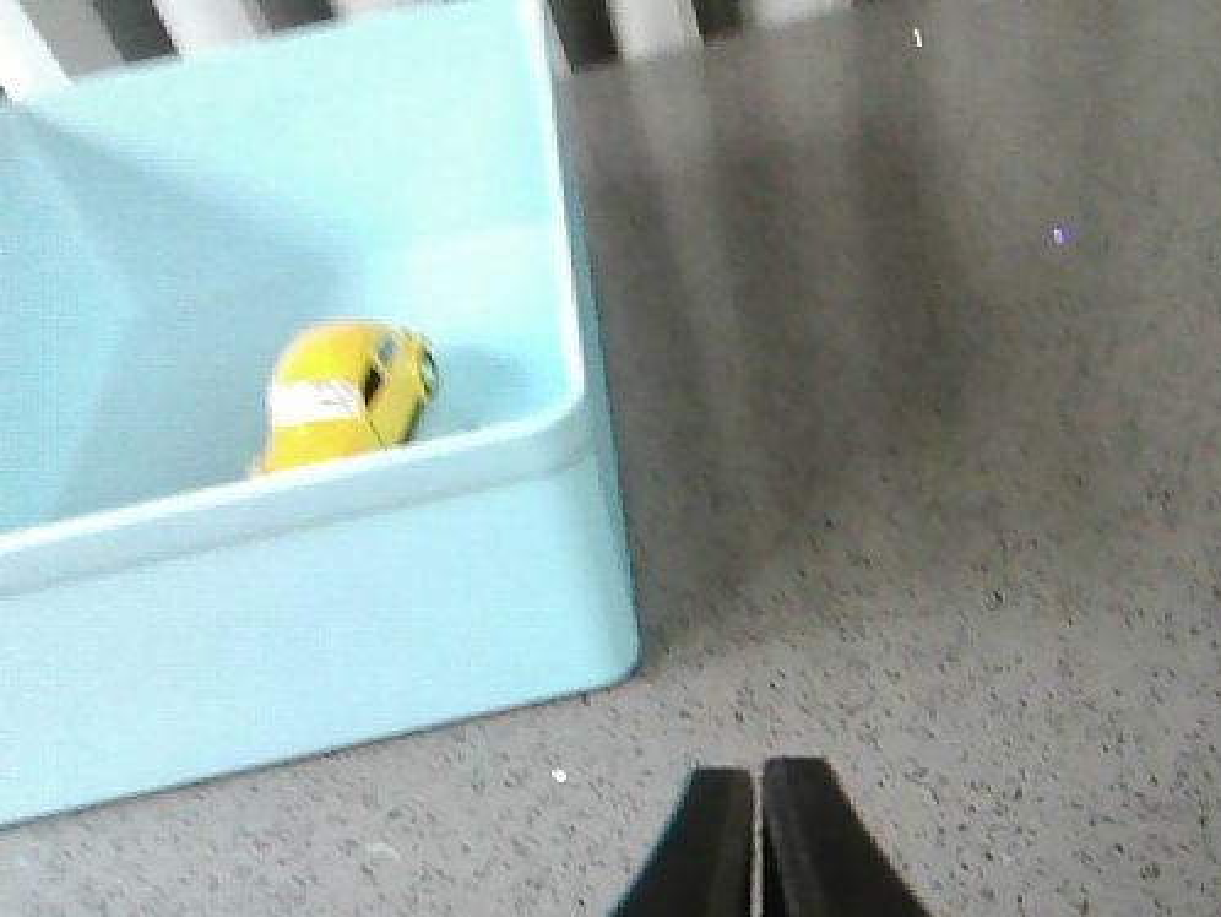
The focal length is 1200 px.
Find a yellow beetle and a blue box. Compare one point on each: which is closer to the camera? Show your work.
Yellow beetle: at (351, 386), depth ≈ 43.0 cm
Blue box: at (209, 619), depth ≈ 30.8 cm
Comparison: 30.8 < 43.0
Closer to the camera: blue box
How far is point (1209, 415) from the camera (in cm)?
40.9
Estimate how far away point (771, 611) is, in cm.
37.1
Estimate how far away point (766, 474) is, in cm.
42.1
